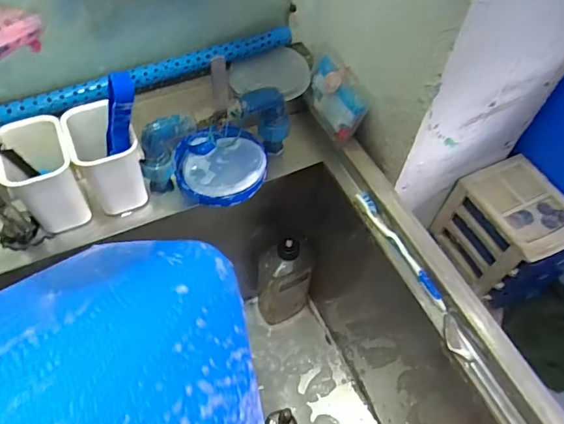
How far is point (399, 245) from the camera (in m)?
0.564
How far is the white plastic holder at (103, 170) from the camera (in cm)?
55.3
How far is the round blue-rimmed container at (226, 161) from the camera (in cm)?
61.0
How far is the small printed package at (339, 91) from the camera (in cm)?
63.4
